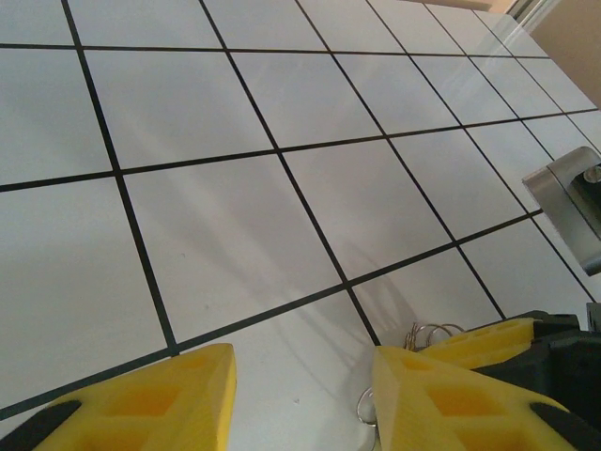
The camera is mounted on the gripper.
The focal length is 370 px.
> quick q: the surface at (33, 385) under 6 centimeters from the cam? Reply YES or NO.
NO
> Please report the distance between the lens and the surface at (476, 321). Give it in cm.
23.5 centimeters
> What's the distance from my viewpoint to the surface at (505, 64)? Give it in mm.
459 millimeters
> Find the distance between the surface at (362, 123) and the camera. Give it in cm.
29.7 centimeters
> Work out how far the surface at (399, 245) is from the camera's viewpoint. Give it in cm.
24.4 centimeters
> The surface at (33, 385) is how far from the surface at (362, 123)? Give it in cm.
26.1 centimeters
